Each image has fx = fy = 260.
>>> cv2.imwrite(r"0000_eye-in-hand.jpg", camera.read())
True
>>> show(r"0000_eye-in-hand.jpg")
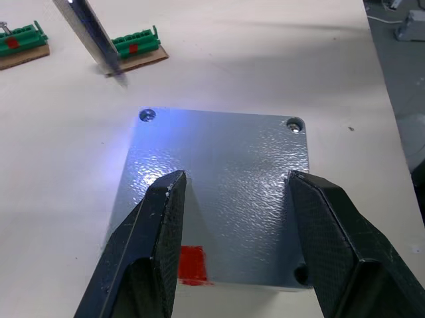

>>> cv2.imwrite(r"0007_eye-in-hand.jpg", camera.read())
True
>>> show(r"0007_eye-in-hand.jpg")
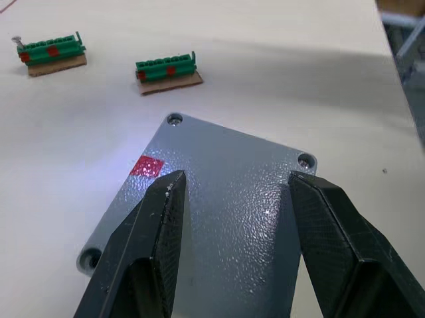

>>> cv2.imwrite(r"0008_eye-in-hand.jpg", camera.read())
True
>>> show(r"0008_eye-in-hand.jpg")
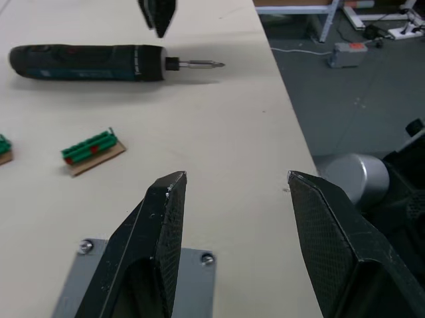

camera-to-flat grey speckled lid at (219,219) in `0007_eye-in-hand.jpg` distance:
98 millimeters
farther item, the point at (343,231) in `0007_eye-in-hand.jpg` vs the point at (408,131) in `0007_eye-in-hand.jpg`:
The point at (408,131) in `0007_eye-in-hand.jpg`
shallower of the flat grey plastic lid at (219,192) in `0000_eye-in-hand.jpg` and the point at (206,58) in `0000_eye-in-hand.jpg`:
The flat grey plastic lid at (219,192) in `0000_eye-in-hand.jpg`
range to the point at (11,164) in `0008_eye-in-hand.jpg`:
242 millimeters
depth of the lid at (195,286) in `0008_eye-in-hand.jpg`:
132 millimeters
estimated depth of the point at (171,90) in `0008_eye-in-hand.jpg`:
300 millimeters
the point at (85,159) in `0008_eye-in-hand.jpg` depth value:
234 millimeters
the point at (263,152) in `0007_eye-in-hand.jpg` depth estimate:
115 millimeters
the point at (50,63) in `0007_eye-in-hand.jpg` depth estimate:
220 millimeters
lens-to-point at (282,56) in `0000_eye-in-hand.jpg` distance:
215 millimeters
